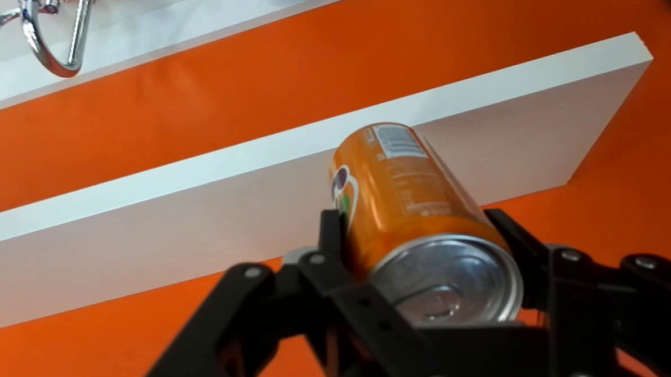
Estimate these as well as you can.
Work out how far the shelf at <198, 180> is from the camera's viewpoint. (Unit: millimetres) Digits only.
301
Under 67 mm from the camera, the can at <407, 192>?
no
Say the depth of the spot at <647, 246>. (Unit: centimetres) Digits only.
41.1
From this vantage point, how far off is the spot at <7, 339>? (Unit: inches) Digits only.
20.2
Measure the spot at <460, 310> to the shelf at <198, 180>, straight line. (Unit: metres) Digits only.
0.221
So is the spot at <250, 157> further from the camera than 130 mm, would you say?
yes
